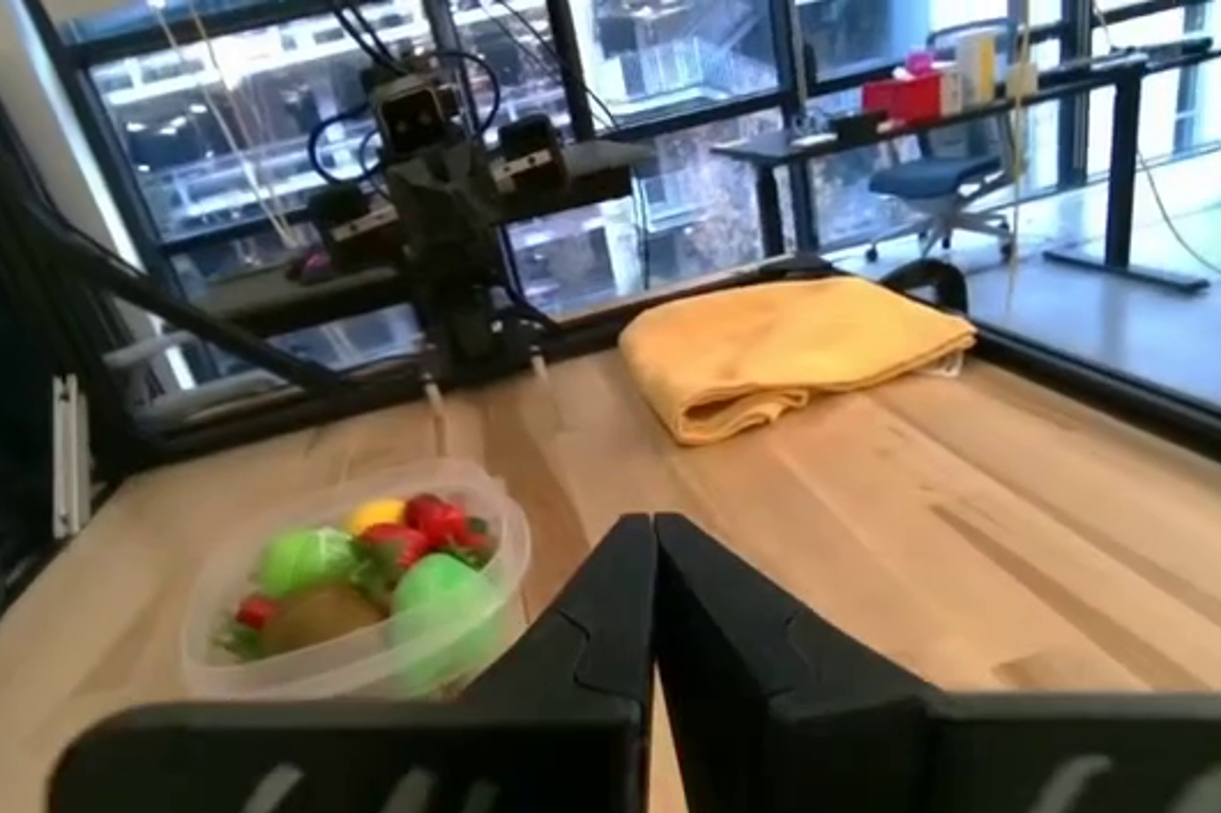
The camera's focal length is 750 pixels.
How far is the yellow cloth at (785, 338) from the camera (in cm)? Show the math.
Actual size ~ 22.7 cm
Endpoints: (644, 388), (905, 297)
Apparent size = sqrt((905 - 644)**2 + (388 - 297)**2) = 276 px
Depth = focal length * actual size / apparent size = 750 * 22.7 / 276 = 61.7 cm
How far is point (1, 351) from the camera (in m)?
0.719
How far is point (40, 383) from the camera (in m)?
0.673
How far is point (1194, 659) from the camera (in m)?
0.273
